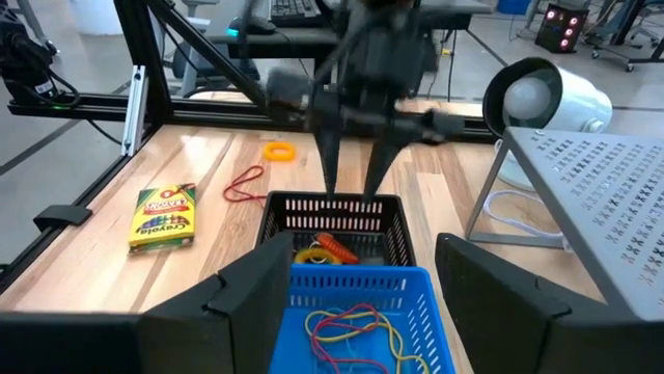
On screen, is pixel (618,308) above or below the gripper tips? Below.
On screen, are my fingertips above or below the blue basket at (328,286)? Above.
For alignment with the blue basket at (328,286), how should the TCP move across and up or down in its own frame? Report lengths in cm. 1.4 cm left / 14.5 cm down.
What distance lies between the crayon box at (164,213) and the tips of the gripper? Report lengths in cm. Roughly 38.3 cm.
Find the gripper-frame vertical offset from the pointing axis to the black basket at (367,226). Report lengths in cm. 13.6 cm down.
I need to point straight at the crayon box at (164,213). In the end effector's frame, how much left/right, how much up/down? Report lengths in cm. 22.2 cm left / 12.3 cm down.
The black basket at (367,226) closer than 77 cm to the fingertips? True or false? True.
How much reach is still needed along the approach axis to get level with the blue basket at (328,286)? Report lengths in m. Roughly 0.171 m.
